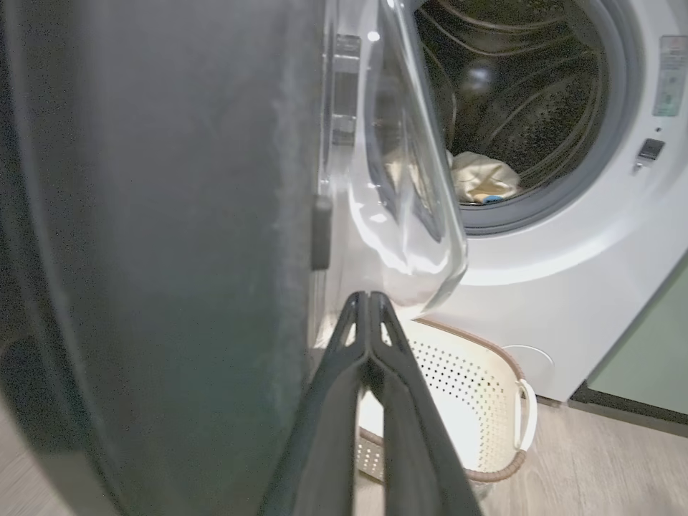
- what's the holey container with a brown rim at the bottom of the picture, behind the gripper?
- basket
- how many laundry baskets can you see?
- just one
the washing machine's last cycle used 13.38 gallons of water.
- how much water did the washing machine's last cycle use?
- 13.38 gallons
- What's the depth of the clothes at <483, 175> in this frame? Tell me briefly.
- 51.6 centimetres, roughly.
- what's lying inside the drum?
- a cream-coloured cloth
